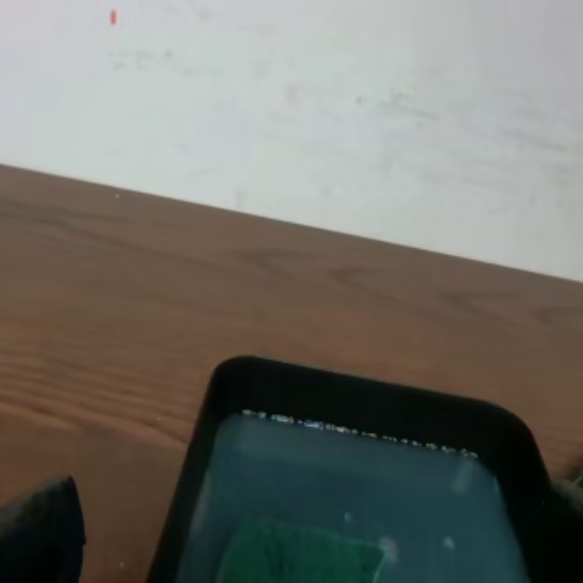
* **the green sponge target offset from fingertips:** Left by 0.2 inches / down by 5.2 inches / forward by 3.6 inches.
